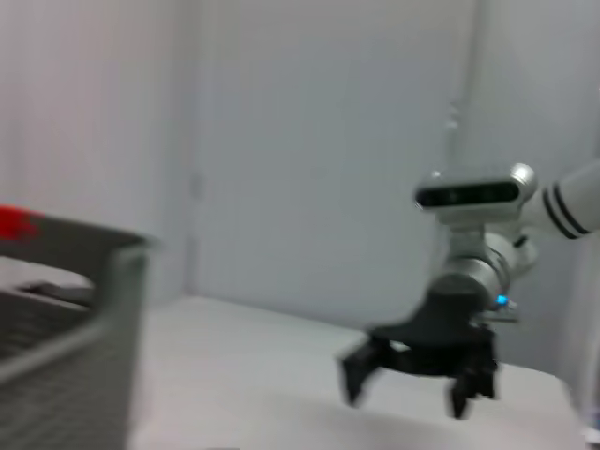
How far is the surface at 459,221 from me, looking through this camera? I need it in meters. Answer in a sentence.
It's 0.515 meters away.
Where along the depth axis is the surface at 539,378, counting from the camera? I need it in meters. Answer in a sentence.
The surface at 539,378 sits about 0.780 meters away.
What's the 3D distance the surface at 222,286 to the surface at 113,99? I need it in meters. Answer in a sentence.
I get 0.363 meters.
